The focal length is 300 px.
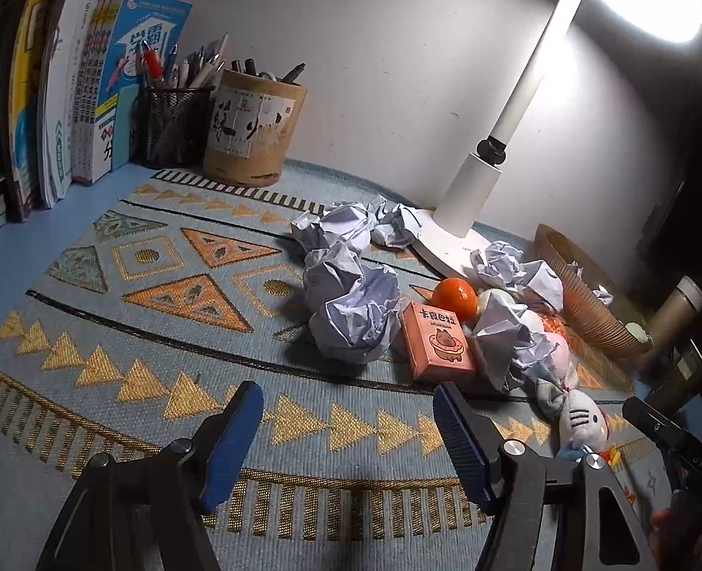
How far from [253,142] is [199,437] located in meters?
0.282

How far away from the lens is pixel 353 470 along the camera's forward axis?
12.5cm

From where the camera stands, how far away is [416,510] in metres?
0.116

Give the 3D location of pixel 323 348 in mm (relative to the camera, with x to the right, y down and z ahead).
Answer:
(-15, 34, 163)

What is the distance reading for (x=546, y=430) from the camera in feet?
0.605

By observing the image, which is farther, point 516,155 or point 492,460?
point 516,155

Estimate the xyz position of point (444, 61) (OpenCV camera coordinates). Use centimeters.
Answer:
(11.9, -28.6, 29.6)

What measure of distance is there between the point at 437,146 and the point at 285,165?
204 millimetres

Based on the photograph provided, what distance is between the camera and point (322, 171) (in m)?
0.387

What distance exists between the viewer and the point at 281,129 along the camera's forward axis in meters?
0.280

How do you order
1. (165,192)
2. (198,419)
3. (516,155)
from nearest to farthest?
(198,419) → (165,192) → (516,155)

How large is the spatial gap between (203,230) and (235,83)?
15.3cm

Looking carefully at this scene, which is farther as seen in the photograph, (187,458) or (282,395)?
(282,395)

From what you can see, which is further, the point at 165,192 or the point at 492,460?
the point at 165,192

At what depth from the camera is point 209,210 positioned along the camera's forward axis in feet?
0.820

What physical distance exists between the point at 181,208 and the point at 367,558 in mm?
289

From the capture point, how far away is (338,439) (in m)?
0.136

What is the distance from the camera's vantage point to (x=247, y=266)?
0.692ft

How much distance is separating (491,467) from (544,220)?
0.505 meters

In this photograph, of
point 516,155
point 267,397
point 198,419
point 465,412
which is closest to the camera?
point 465,412

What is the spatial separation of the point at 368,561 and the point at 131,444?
0.382 ft

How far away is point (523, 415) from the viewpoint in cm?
19.0

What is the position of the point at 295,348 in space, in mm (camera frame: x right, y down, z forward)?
(-32, 36, 170)
